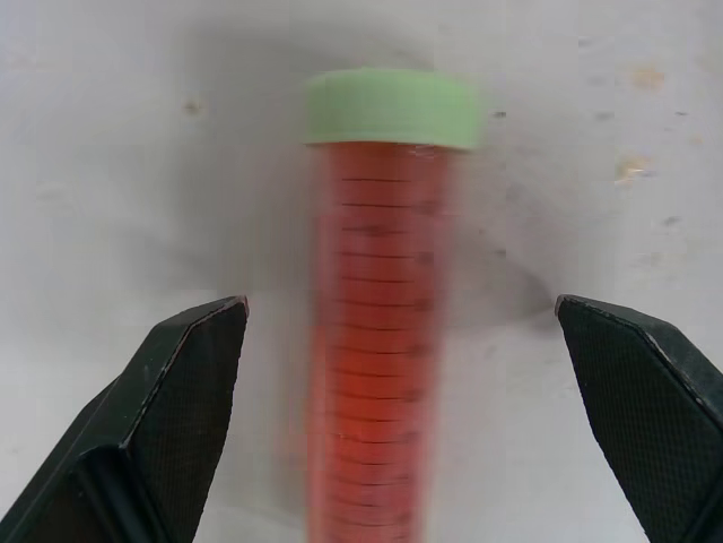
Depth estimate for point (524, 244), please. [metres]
0.104 m
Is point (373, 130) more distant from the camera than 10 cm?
No
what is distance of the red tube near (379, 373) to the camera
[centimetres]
8.9 cm
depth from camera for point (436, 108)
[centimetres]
7.9 cm
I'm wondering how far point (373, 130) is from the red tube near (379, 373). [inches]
1.8 in
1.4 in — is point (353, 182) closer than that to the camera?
No
